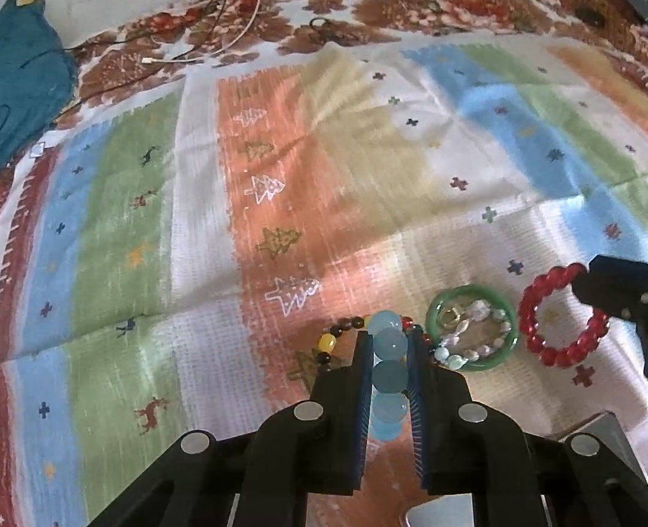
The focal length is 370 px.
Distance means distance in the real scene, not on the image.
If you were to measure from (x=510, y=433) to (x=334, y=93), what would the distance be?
1.564 feet

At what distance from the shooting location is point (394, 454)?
0.224 meters

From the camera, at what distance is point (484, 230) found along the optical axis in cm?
31.1

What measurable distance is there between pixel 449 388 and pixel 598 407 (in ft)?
0.750

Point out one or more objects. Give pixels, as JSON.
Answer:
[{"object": "pale bead bracelet", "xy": [475, 337]}, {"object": "light blue bead bracelet", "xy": [388, 379]}]

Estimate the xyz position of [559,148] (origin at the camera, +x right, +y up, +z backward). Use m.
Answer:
(0.282, 0.142, -0.363)

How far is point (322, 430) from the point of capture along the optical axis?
7.6 centimetres

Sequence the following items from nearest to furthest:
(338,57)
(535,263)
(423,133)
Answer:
1. (535,263)
2. (423,133)
3. (338,57)

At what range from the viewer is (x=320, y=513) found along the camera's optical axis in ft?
0.651

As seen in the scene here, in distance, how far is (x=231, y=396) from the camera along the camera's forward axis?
0.252 metres

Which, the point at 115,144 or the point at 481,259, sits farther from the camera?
the point at 115,144

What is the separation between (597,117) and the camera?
0.424 m

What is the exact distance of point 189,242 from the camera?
13.32 inches

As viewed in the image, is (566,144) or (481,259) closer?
(481,259)

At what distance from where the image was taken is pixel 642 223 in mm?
301

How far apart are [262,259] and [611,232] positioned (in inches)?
14.09

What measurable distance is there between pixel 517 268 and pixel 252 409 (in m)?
0.250

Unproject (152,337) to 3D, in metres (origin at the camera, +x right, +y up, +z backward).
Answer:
(-0.141, -0.059, -0.270)
